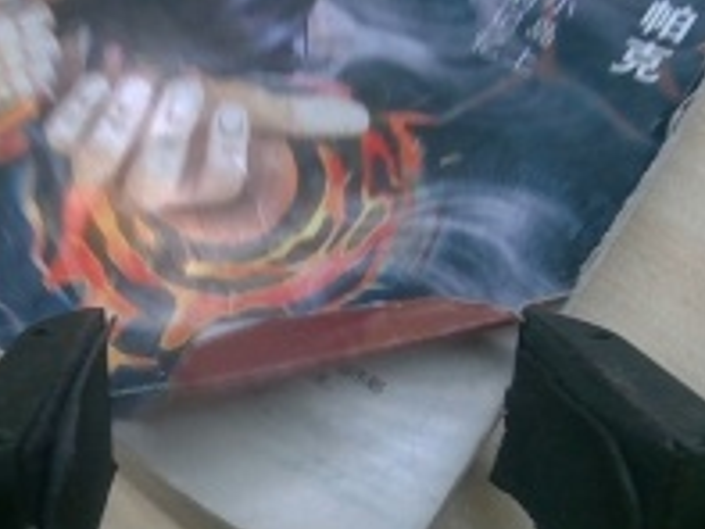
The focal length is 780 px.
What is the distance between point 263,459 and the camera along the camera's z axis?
0.092 m

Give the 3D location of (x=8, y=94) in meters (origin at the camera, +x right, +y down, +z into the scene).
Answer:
(-0.056, -0.028, 0.123)

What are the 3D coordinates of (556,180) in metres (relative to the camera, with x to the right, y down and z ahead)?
(0.026, -0.011, 0.107)

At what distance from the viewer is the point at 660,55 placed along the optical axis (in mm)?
119

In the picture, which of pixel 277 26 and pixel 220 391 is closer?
pixel 220 391

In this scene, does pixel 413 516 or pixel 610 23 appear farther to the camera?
pixel 610 23

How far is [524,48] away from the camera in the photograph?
0.121 meters

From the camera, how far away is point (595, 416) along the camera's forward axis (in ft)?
0.259

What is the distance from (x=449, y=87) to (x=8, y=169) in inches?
2.63

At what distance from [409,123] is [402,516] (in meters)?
0.054

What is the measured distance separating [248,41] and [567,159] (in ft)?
0.170

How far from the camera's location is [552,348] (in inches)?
3.48

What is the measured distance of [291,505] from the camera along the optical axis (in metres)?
0.090

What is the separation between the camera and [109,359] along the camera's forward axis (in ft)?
0.318

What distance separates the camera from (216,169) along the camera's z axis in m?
0.111

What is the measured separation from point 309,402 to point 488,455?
29 mm

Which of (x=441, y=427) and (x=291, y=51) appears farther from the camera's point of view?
(x=291, y=51)

